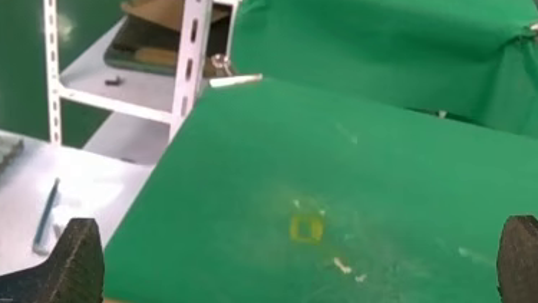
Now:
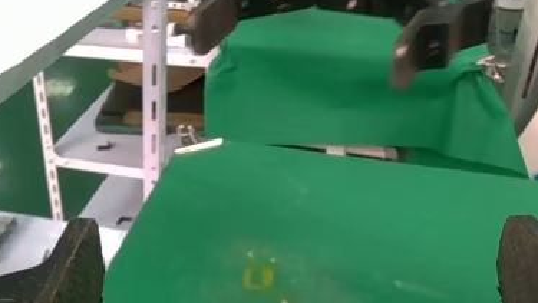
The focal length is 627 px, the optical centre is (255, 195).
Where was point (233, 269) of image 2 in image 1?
[277, 217]
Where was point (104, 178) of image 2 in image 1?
[108, 115]
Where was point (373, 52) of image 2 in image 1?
[418, 4]
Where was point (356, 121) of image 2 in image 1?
[391, 78]
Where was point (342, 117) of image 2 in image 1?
[376, 72]
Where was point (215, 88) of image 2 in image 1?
[245, 26]
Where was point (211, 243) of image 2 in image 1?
[252, 186]
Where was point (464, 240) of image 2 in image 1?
[532, 211]
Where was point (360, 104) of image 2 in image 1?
[398, 60]
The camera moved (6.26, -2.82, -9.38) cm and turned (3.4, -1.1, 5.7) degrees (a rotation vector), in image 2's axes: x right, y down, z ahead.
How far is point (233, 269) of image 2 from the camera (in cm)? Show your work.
Same point in image 1: (277, 217)
Lens distortion: small
Corrected for the turn = (277, 217) rotated by (-3.4, 1.1, -5.7) degrees = (293, 251)
Shift in x = 293 - 233 = 60 px
Pixels from centre = 293 - 255 = 38 px
Depth = (focal length * move right - pixels from centre * move ahead) / shift = (627 * 6.26 - 38 * (-9.38)) / 60 = (3925.02 - (-356.44)) / 60 = 4281.46 / 60 = 71.4 cm
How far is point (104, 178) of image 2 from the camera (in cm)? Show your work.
Same point in image 1: (108, 115)
Lens distortion: small
Corrected for the turn = (108, 115) rotated by (-3.4, 1.1, -5.7) degrees = (116, 167)
Shift in x = 116 - 104 = 12 px
Pixels from centre = 116 - 255 = -139 px
Depth = (focal length * move right - pixels from centre * move ahead) / shift = (627 * 6.26 - (-139) * (-9.38)) / 12 = (3925.02 - 1303.82) / 12 = 2621.2 / 12 = 218.4 cm
